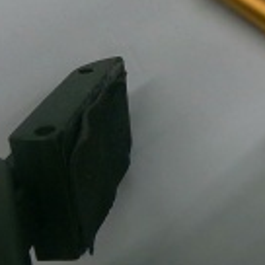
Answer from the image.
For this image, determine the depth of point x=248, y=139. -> I'd say 103 mm.
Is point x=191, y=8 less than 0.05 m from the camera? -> no
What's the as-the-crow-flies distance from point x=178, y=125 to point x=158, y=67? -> Roughly 16 mm in a straight line.
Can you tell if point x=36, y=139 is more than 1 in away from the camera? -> yes
